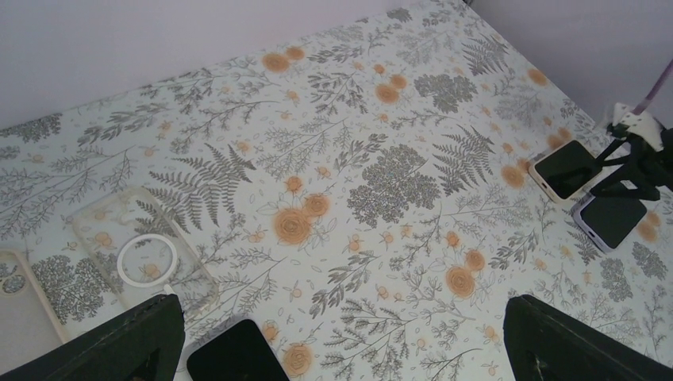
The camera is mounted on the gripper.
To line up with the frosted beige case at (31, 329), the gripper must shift left.
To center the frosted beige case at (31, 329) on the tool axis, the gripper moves 26.8 centimetres left and 16.2 centimetres down.
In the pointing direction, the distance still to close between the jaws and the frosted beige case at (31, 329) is 14.0 centimetres.
